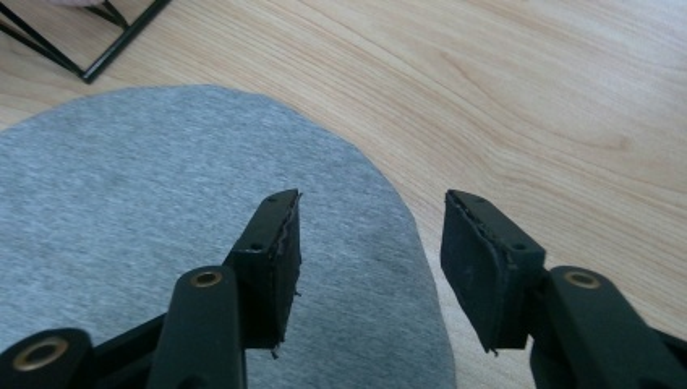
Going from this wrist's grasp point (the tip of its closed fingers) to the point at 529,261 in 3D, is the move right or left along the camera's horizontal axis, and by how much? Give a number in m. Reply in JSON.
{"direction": "right", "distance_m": 0.027}

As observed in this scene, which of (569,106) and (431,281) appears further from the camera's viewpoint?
(569,106)

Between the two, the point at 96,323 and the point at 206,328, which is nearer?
the point at 206,328

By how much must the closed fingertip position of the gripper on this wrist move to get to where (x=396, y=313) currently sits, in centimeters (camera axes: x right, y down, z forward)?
(1.1, 3.8, 1.8)

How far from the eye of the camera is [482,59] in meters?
0.179

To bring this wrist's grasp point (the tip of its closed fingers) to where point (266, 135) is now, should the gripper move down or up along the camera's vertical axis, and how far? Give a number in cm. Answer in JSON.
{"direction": "up", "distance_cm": 3.2}

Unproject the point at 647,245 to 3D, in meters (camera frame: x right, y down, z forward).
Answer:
(0.132, 0.022, 0.152)

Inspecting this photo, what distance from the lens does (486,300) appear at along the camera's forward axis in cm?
7.6

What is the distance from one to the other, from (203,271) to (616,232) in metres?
0.170

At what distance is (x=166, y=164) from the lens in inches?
6.01

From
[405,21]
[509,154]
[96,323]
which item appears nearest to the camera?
[96,323]

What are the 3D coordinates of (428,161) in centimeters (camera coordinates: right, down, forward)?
(3.9, -1.5, 16.2)

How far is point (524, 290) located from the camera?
6.9 cm

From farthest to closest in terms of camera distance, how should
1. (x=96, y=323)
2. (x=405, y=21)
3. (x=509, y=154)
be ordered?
(x=405, y=21) → (x=509, y=154) → (x=96, y=323)

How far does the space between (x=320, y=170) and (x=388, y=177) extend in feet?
0.102

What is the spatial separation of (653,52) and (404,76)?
0.434ft

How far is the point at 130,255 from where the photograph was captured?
14.0 cm

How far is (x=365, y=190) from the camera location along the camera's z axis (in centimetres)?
14.9

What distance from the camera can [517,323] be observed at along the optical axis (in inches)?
2.83

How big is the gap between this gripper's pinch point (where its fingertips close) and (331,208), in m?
0.036

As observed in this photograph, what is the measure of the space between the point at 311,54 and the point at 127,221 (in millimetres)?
115

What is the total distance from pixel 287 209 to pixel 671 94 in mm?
205

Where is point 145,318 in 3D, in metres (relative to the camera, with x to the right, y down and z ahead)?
(-0.075, 0.047, 0.133)

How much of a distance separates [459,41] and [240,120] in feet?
0.390

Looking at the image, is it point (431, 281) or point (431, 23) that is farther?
point (431, 23)

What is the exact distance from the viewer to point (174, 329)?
5.4 cm

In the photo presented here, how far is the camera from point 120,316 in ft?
0.436
